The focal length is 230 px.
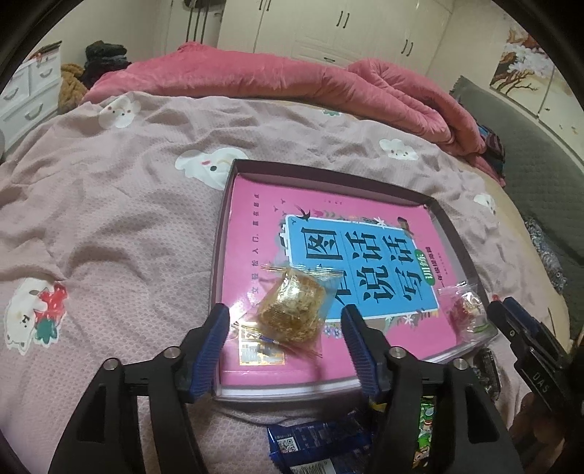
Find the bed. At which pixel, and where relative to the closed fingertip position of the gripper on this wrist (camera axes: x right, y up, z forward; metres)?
(110,204), offset (-0.179, 0.081, 0.042)

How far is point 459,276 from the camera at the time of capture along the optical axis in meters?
0.237

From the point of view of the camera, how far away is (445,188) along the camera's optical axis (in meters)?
0.349

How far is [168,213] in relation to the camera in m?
0.189

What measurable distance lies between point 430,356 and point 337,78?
0.691m

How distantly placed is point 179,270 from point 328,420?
154 mm

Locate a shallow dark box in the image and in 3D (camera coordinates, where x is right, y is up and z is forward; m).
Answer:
[223,233], at (-0.054, 0.014, 0.183)

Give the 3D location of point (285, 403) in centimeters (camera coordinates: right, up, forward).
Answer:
(-0.1, -9.8, 11.9)

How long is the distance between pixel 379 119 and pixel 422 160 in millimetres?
297

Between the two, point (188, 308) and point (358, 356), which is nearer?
point (358, 356)

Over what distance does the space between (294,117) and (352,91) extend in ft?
1.097

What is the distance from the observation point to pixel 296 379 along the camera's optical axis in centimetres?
14.0

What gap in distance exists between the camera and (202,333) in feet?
0.288

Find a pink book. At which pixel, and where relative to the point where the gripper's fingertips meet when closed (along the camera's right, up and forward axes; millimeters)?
[256,218], offset (-31, 65, 89)

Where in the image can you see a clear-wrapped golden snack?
(292,310)

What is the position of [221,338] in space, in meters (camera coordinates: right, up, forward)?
(-0.032, -0.043, 0.100)

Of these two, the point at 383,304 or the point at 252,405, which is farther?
the point at 383,304

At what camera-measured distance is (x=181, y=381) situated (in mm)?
62

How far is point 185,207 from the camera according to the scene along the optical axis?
19.4 centimetres

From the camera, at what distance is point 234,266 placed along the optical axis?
0.183 metres

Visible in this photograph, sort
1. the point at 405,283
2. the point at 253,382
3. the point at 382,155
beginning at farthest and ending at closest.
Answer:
the point at 382,155 → the point at 405,283 → the point at 253,382
